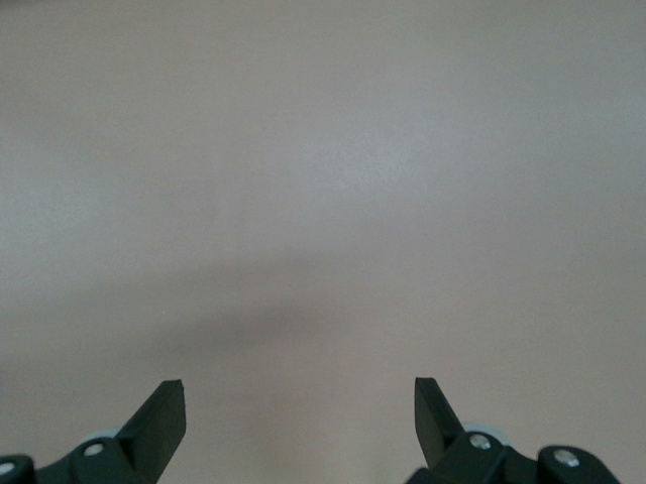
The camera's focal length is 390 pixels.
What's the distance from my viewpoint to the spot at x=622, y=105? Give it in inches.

approx. 23.4 inches

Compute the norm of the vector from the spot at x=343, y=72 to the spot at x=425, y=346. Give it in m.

approx. 0.453 metres

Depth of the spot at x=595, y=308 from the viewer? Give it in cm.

approx. 63.2 centimetres

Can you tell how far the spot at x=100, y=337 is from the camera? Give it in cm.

approx. 63.9 centimetres

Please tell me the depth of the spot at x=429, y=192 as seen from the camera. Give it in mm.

approx. 611 millimetres

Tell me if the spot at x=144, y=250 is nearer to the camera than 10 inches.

no

